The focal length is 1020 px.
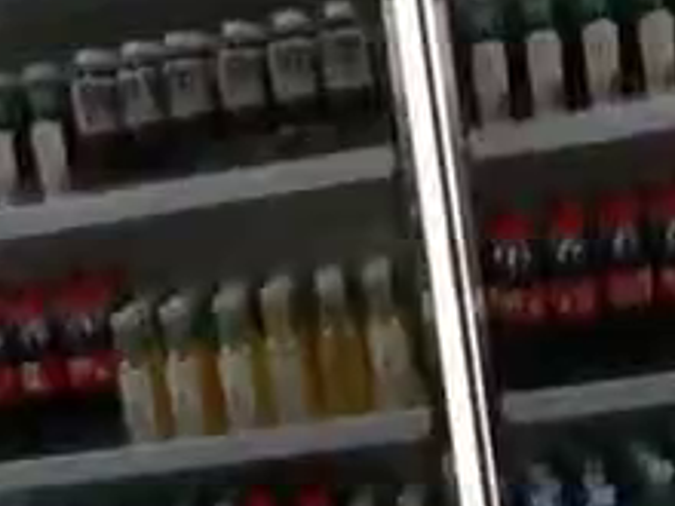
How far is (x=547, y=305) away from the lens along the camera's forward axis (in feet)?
4.489

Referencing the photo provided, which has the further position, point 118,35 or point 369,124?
point 118,35

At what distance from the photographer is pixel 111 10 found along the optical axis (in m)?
1.661

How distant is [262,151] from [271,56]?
12.9cm

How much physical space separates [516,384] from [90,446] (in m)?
0.606

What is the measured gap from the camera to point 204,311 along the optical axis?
4.770 ft

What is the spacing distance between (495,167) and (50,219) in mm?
674

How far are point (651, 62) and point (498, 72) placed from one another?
199 millimetres

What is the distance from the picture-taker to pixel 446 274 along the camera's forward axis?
125.0cm

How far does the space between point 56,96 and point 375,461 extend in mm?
722

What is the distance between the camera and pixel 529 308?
1.370 meters

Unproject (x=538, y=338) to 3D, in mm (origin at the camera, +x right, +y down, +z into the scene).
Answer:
(272, 119, 1389)

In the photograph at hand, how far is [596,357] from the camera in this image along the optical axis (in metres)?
1.393

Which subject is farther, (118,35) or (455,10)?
(118,35)

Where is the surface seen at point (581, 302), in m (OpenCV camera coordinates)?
(0.322, 0.068, 1.364)

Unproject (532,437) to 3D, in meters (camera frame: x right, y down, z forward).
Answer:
(0.292, 0.278, 1.517)

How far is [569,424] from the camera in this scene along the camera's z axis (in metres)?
1.545

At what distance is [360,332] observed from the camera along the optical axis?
55.20 inches

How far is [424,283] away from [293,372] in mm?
250

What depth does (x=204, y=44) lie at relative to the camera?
1.456 metres
